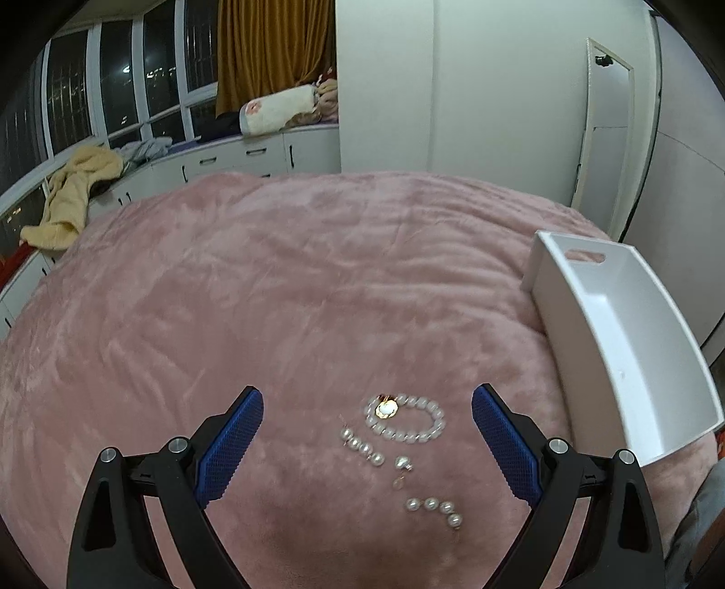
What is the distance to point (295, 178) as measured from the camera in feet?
2.155

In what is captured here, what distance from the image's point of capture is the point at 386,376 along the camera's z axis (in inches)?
10.56

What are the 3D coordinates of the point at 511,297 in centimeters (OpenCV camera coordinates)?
(19.8, -1.9, 33.8)

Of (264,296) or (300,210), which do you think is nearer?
(264,296)

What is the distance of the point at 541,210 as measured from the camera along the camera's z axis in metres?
0.498

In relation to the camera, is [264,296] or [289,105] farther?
[289,105]

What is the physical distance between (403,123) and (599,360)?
1.128 meters

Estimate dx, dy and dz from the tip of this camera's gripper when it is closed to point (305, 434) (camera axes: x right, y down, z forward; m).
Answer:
(-0.052, 0.073, 0.095)

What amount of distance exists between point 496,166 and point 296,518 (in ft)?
4.762

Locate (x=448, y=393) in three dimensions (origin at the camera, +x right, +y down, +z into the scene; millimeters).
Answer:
(80, 78, 251)

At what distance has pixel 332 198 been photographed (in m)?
0.547

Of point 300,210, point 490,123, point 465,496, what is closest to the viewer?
point 465,496

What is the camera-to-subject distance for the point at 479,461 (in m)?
0.202

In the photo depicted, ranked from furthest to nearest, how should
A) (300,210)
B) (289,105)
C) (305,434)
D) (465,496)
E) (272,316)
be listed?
(289,105) → (300,210) → (272,316) → (305,434) → (465,496)

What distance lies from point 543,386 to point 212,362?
0.357 m

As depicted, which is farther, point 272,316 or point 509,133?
point 509,133

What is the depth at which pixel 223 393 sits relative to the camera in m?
0.245

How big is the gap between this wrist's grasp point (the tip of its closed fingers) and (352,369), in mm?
145

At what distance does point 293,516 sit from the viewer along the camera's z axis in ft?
0.569

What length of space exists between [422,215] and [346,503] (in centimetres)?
45.4

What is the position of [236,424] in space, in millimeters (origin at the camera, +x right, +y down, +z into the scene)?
(-45, 40, 85)

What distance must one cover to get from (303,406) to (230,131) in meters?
1.775

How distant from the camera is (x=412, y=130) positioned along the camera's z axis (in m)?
0.963

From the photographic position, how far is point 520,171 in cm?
110.0

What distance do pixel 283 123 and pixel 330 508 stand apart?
1597mm

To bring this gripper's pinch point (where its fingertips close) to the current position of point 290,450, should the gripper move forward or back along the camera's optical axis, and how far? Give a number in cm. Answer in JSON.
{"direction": "forward", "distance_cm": 8.3}

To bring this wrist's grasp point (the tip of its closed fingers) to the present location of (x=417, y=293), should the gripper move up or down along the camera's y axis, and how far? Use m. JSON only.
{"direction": "up", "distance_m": 0.059}
